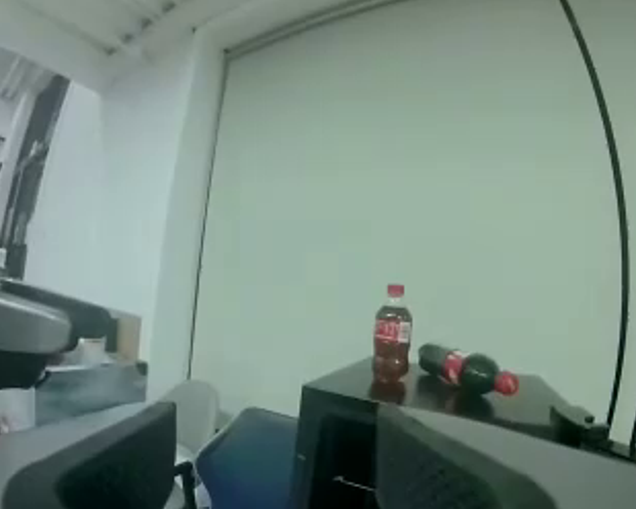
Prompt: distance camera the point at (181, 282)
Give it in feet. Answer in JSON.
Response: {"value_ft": 4.6}

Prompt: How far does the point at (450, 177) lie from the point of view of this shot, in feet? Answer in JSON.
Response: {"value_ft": 3.4}

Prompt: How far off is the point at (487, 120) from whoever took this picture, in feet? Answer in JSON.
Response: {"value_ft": 3.3}

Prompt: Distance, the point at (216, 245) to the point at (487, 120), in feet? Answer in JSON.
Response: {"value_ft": 4.2}

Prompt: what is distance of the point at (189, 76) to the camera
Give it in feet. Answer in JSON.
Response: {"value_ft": 4.7}

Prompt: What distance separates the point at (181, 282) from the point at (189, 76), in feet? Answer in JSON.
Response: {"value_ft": 3.6}

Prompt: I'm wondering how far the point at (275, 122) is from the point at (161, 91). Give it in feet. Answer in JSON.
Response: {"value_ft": 2.6}

